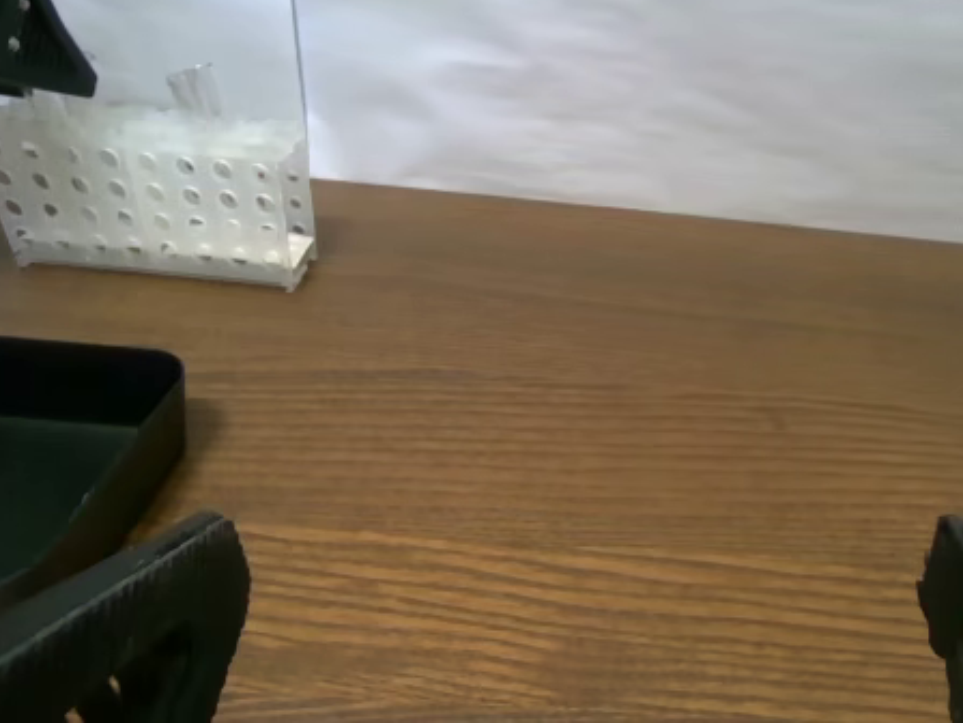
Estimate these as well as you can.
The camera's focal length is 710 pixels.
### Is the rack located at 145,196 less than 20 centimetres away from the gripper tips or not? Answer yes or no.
no

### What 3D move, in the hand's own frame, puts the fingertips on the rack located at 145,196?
left 27.1 centimetres, down 5.0 centimetres, forward 33.8 centimetres

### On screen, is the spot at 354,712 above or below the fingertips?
below

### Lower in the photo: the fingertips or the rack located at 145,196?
the fingertips

